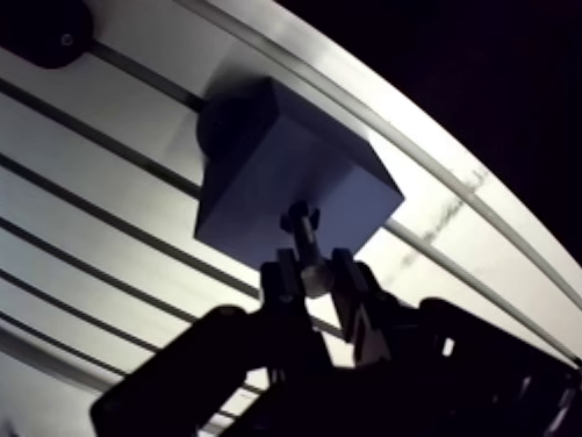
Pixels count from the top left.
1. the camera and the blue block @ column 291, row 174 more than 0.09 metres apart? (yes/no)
yes
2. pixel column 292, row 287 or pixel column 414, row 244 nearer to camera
pixel column 292, row 287
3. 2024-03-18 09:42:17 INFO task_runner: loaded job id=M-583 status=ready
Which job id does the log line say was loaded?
The log line says job M-583 was loaded.
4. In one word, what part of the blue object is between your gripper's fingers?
Peg
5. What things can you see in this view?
I can see dark gripper fingers, a blue block with a peg, a dark rounded object and a pale surface with dark grooves.
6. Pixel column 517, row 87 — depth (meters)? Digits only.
0.260
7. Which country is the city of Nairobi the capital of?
Kenya
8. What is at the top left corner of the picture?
A dark rounded object
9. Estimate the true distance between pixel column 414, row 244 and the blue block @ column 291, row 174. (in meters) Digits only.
0.155
